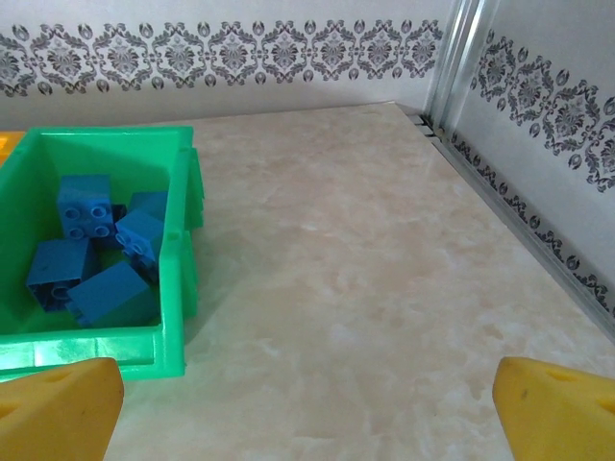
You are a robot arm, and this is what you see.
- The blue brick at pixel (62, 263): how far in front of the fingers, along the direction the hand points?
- Close to 14.5 centimeters.
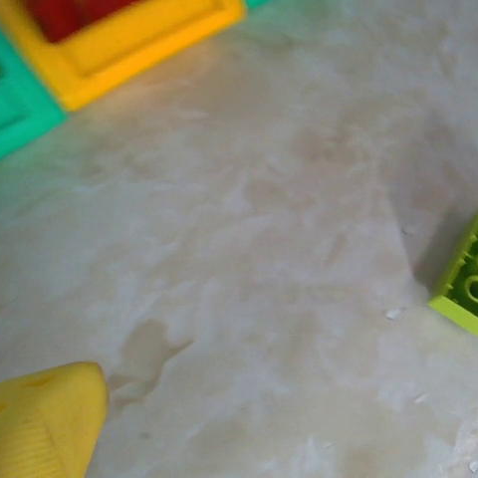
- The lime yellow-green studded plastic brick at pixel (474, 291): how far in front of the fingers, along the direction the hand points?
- Close to 10.3 centimeters.
